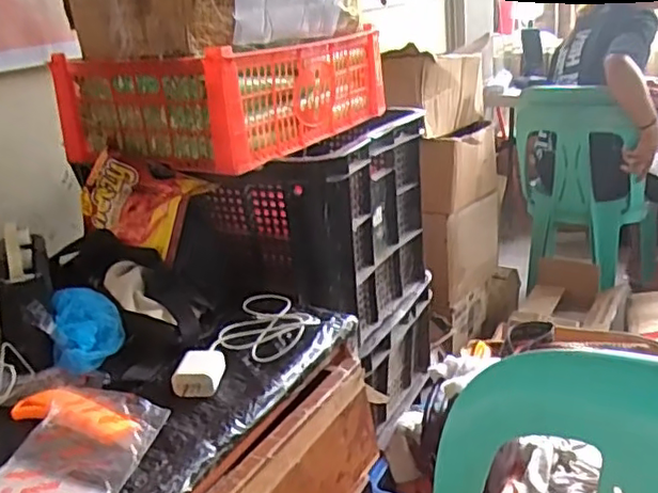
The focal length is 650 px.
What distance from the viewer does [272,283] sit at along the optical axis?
851mm

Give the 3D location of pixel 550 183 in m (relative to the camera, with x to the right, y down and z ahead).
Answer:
(0.738, -0.212, 2.152)

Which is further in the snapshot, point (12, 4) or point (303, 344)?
point (12, 4)

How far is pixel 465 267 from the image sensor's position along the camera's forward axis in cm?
171.8

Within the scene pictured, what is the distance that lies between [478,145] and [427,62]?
0.833 ft

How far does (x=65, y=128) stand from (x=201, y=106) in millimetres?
261

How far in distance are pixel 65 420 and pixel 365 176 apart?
496mm

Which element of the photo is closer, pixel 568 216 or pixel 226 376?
pixel 226 376

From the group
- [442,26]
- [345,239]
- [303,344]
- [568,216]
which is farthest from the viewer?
[442,26]

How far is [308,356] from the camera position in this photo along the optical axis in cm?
70.4

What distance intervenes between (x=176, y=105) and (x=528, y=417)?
0.56 metres

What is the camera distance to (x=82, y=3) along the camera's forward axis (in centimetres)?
87.1

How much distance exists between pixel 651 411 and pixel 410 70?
1.07 metres

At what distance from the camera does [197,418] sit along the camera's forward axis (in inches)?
24.10

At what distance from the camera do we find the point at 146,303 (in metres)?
0.74

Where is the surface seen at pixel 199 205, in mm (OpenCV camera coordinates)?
(-173, -55, 861)

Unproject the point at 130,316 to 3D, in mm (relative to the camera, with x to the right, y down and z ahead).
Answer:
(-223, 79, 726)

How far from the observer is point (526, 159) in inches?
85.39

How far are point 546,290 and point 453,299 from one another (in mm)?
548

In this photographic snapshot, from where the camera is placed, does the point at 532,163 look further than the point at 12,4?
Yes

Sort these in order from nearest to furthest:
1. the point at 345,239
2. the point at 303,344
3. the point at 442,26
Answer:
the point at 303,344 → the point at 345,239 → the point at 442,26

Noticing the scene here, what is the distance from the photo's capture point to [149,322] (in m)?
0.72

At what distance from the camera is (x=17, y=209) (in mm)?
1128
